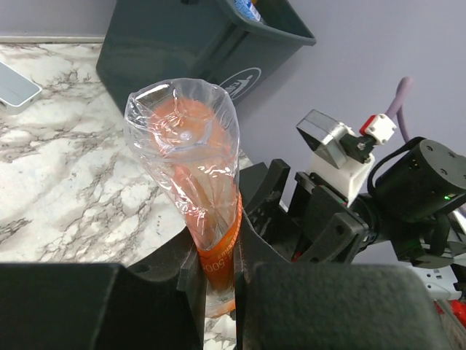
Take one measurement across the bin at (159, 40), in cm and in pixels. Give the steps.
Physical size ≈ 40.2 cm
Opposite edges: (100, 55), (290, 55)
Size in pixels = 290 - 100 = 190 px
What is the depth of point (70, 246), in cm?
42.8
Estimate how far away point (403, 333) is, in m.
0.03
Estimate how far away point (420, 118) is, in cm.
62.9
